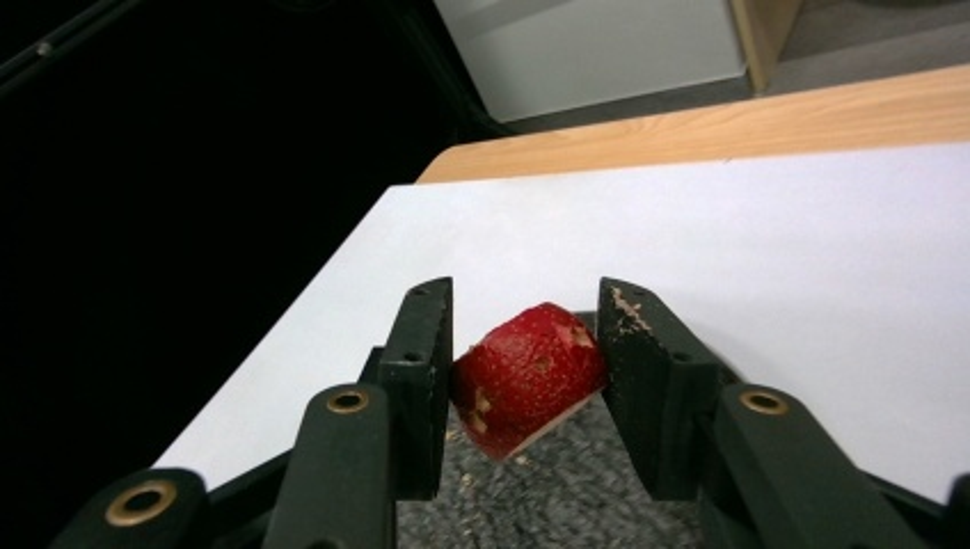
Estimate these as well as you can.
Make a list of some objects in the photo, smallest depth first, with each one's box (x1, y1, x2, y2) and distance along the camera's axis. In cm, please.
1. gray speckled plate: [398, 398, 702, 549], 22.7 cm
2. white paper sheet: [156, 144, 970, 503], 23.2 cm
3. white cabinet: [435, 0, 746, 121], 158.0 cm

